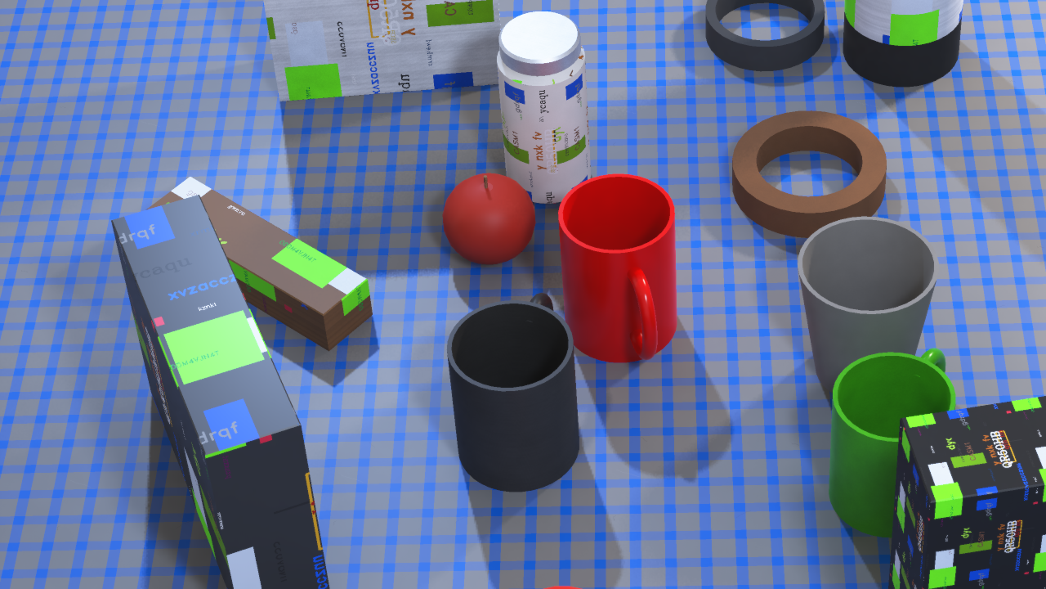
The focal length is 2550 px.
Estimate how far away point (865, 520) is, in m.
1.605
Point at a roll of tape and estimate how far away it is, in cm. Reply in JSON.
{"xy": [764, 49], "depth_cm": 192.7}
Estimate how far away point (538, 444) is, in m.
1.627
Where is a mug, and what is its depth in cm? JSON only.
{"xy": [878, 411], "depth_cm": 163.4}
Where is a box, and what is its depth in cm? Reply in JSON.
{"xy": [221, 400], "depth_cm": 150.3}
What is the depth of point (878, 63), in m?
1.910
